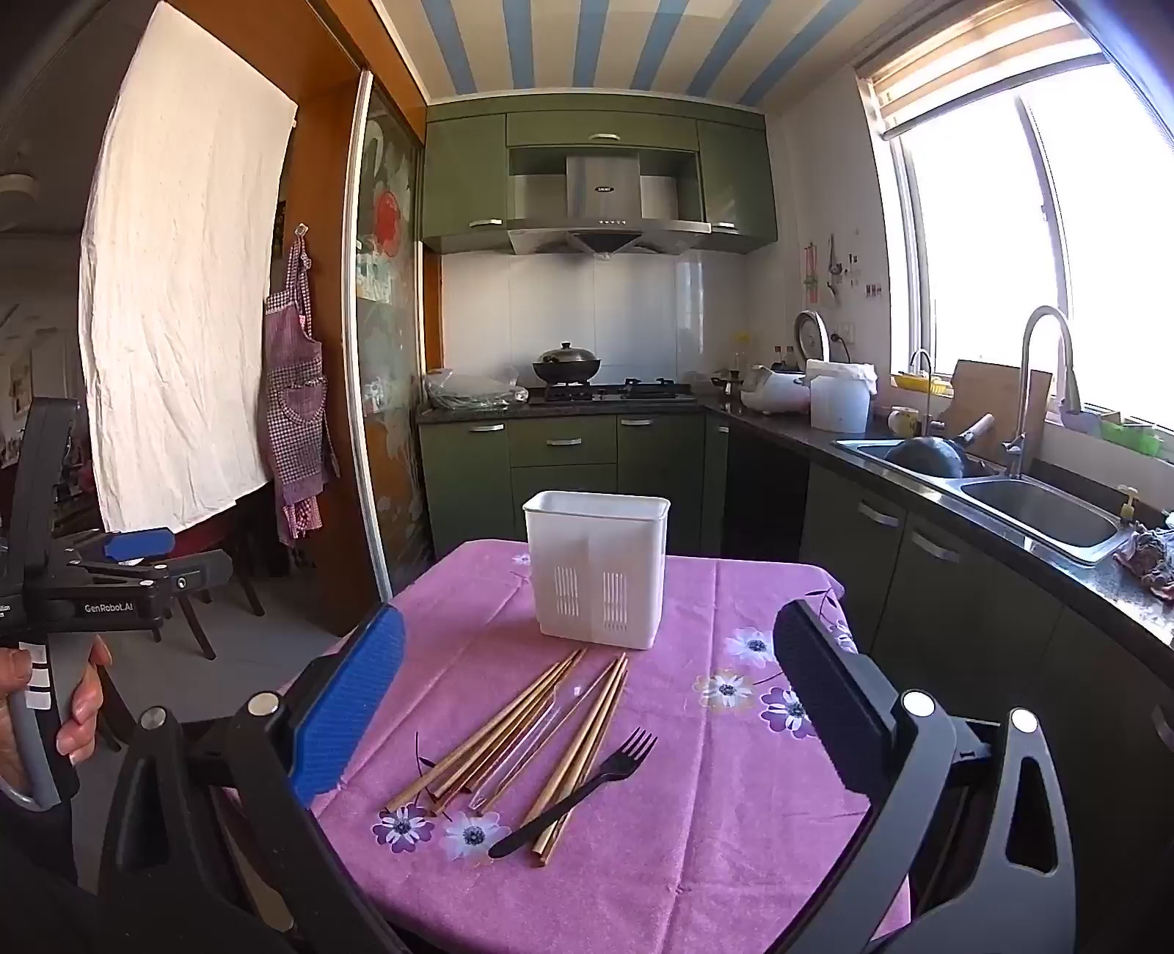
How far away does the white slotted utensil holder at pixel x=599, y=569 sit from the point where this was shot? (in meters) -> about 0.450 m
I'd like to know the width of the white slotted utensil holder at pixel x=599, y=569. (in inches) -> about 5.6 in
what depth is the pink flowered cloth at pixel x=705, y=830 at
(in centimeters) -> about 24.6 cm
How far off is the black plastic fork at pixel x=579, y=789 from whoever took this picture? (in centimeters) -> about 29.2 cm
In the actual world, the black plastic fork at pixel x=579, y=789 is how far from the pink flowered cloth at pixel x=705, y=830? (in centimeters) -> about 10.3 cm
